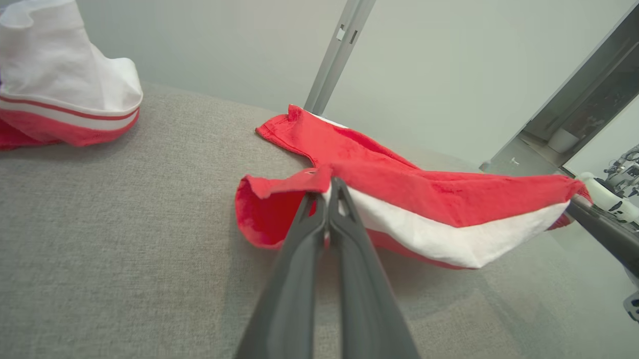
| farther from lens, point (416,88) or point (439,254) | point (416,88) |
| point (355,55) distance from viewpoint (mm) | 696 |
| distance from camera to point (504,183) (mm) | 214 |
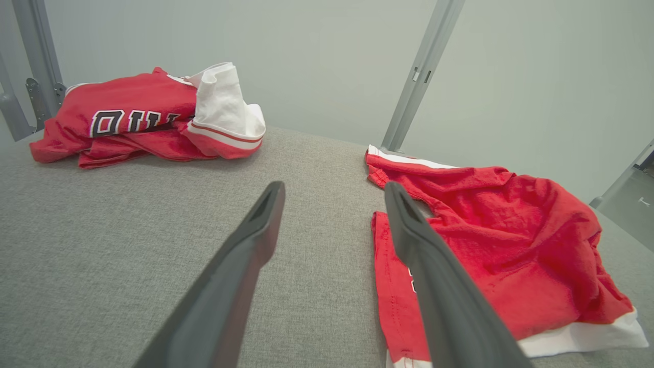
| farther from lens, point (528,162) or point (442,352) | point (528,162) |
| point (351,307) distance from viewpoint (mm) | 202 |
| distance from camera to point (127,200) (mm) | 234 |
